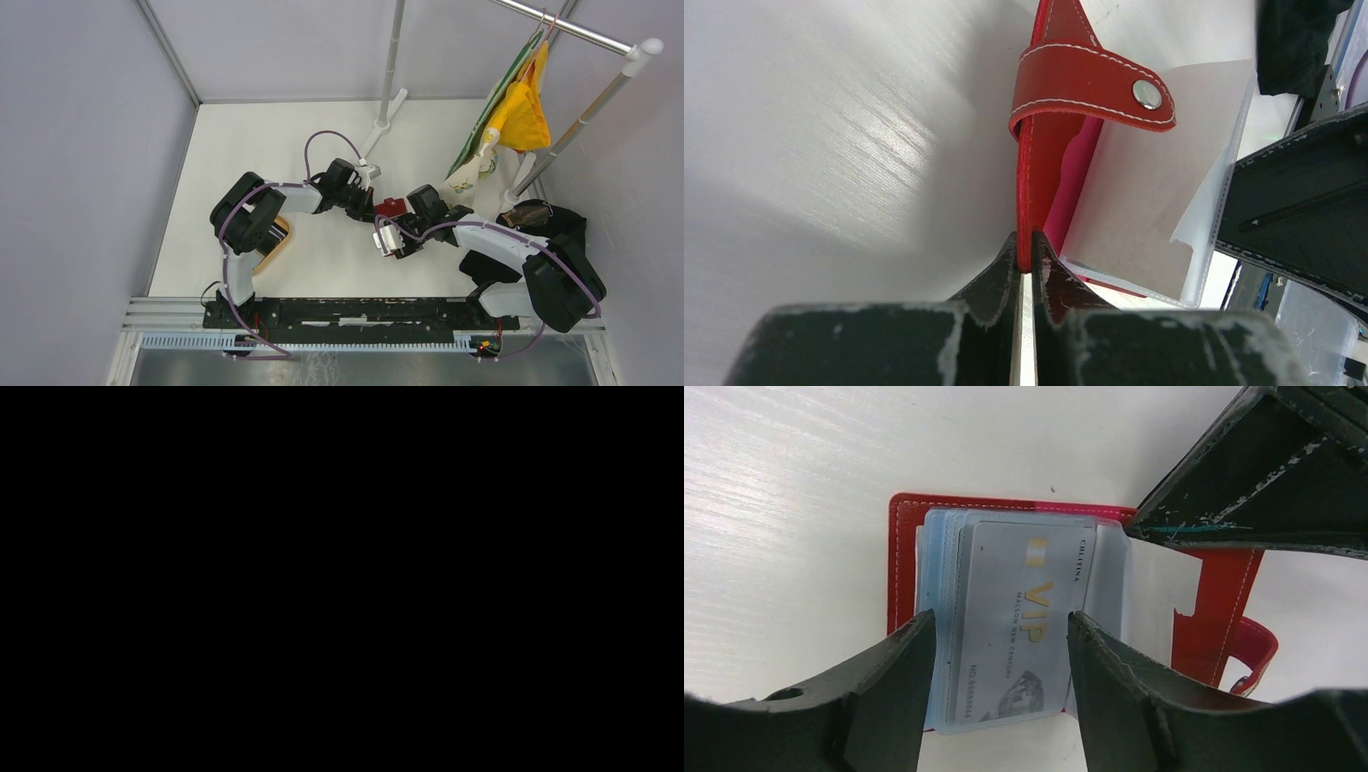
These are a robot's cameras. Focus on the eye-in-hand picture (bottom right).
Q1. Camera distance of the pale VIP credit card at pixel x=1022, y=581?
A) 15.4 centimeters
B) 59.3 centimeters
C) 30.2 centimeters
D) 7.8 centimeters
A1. A

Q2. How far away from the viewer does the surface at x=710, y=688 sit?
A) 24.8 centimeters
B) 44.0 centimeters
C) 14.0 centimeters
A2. C

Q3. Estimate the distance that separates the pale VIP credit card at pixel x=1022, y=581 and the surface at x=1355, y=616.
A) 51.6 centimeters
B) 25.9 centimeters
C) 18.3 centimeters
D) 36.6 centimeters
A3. B

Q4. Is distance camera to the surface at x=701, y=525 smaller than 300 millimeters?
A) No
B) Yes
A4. B

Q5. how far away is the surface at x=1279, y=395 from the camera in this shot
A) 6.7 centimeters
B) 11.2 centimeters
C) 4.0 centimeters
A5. B

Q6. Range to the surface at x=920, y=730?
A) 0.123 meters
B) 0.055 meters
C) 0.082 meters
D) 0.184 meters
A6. A

